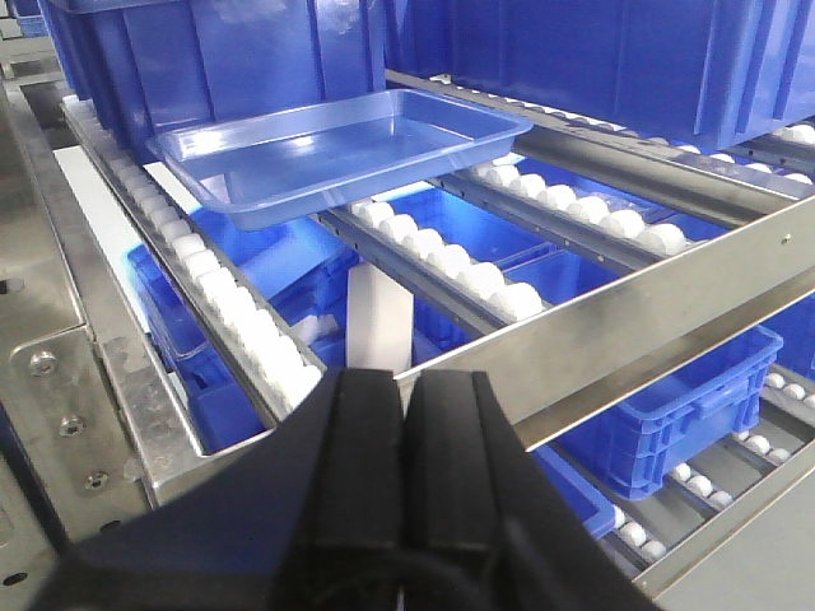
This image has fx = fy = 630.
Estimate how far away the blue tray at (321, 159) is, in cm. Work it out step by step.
Actual size ~ 31.9 cm
Opposite edges: (186, 185), (528, 121)
Size in pixels = sqrt((528 - 186)**2 + (185 - 121)**2) = 348 px
Distance = focal length * actual size / size in pixels = 630 * 31.9 / 348 = 57.8 cm
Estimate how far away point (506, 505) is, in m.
0.077
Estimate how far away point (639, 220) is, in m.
0.495
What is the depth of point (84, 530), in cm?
36.6
